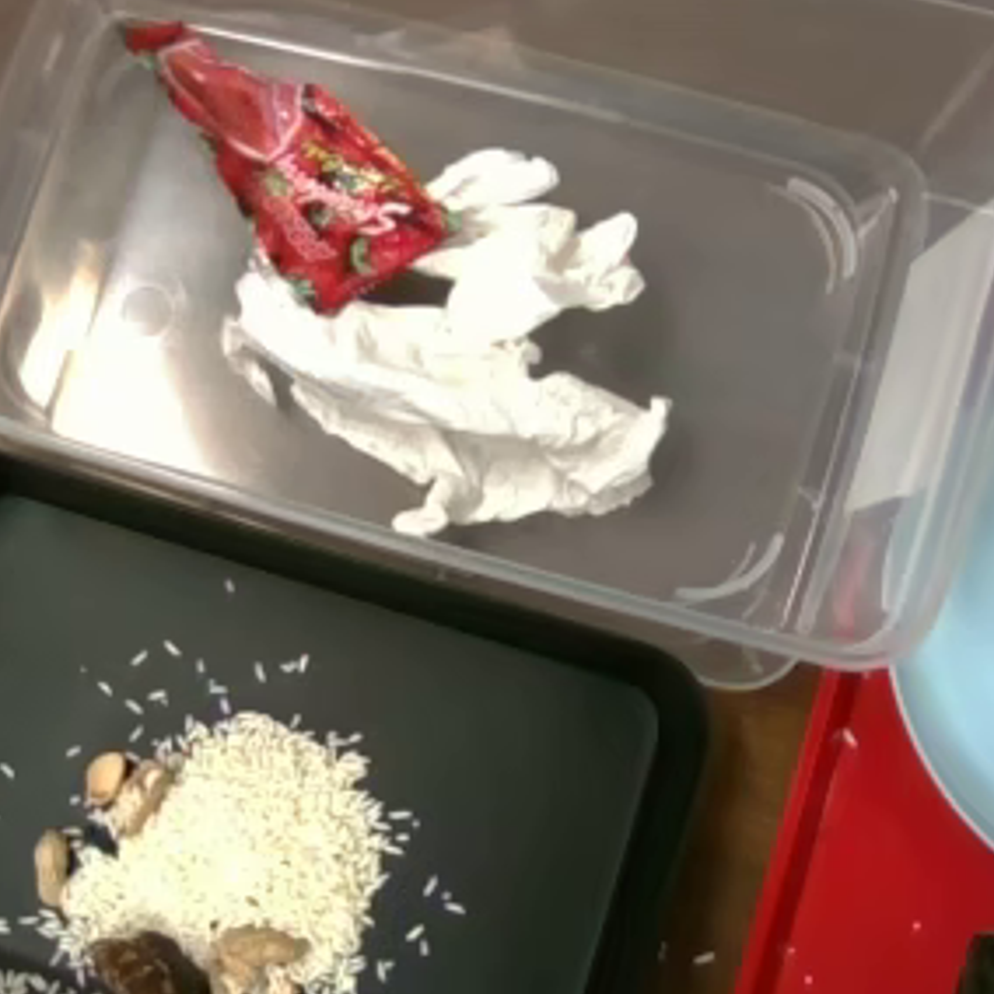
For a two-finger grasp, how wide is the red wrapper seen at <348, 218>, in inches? 2 inches
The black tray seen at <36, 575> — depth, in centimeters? 39 centimeters
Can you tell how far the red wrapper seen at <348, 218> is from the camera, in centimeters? 36 centimeters
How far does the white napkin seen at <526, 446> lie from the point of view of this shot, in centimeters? 35 centimeters
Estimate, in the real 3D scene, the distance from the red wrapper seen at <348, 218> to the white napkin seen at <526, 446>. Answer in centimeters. 9 centimeters
